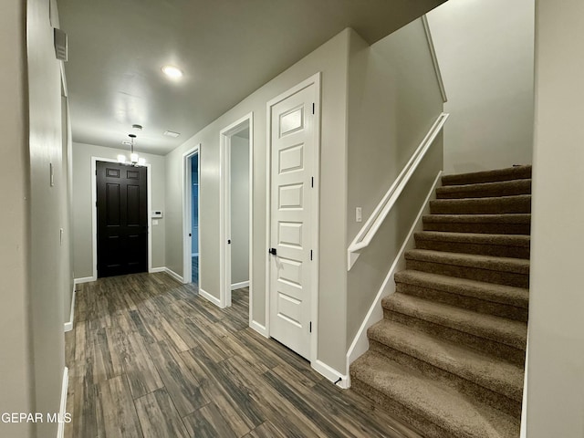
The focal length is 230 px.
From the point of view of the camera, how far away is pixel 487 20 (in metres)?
3.53

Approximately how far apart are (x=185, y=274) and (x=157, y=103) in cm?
295

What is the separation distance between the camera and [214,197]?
341cm

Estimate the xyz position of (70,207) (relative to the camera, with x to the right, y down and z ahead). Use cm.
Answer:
(-319, -16, 335)

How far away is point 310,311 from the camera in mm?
2010

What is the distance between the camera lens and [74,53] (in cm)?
198

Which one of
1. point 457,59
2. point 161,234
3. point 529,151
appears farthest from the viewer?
point 161,234

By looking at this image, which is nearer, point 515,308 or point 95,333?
point 515,308

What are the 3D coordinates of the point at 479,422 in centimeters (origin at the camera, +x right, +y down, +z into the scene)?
(104, 113, 130)

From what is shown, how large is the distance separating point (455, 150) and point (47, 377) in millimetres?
4913

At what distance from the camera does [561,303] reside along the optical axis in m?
0.97

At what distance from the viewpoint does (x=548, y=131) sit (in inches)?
39.3

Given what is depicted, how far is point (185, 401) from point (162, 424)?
185 mm

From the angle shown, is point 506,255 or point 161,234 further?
point 161,234

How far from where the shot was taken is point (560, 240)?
97cm

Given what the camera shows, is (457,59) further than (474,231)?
Yes

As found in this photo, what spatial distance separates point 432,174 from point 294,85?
218cm

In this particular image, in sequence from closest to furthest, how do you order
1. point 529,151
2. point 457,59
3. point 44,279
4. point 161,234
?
point 44,279, point 529,151, point 457,59, point 161,234

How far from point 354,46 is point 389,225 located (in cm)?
153

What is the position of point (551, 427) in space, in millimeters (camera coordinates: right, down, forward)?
(1109, 890, 995)

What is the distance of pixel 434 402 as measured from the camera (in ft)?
4.68

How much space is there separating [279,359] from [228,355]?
0.48 m

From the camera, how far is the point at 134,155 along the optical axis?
4141 millimetres
